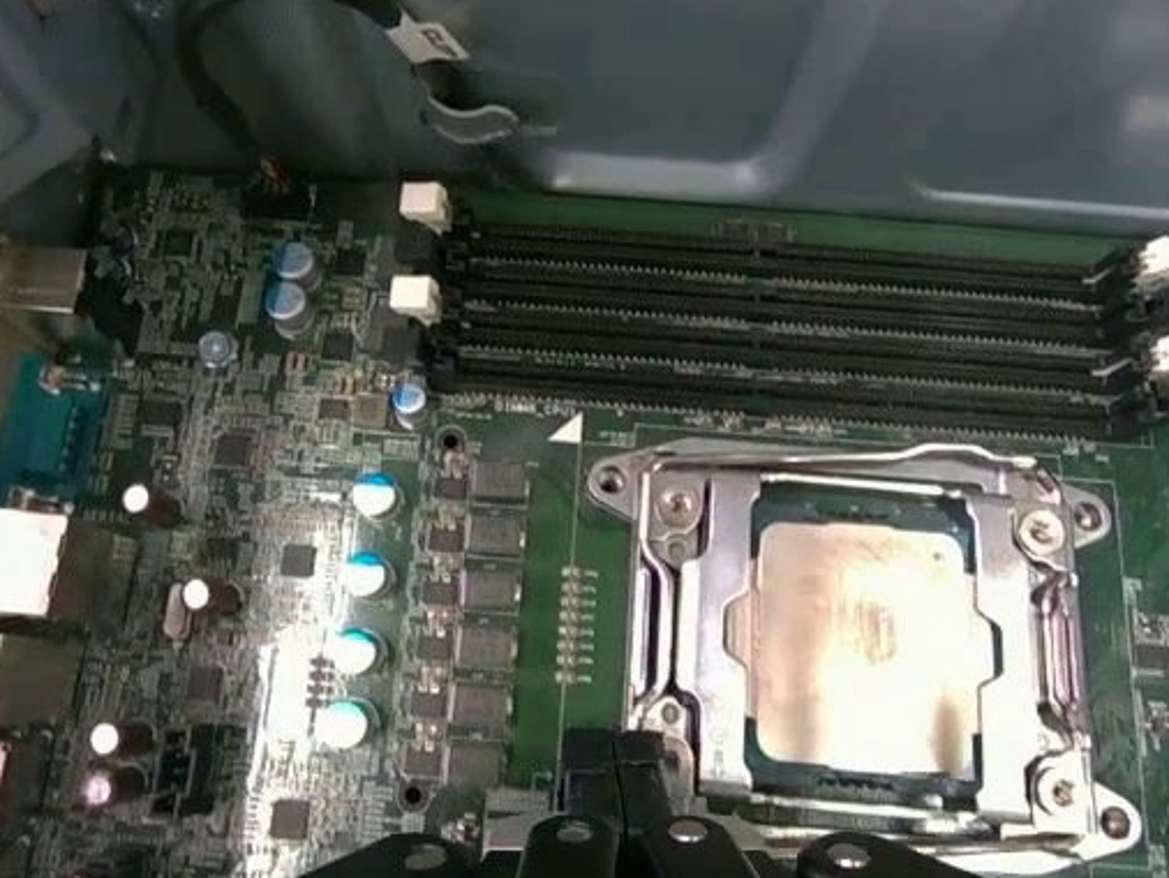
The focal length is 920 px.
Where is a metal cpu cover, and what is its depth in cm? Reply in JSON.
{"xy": [883, 641], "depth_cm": 16.5}
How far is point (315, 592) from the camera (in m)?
0.174
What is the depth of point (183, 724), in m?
0.167
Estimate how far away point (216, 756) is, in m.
0.165
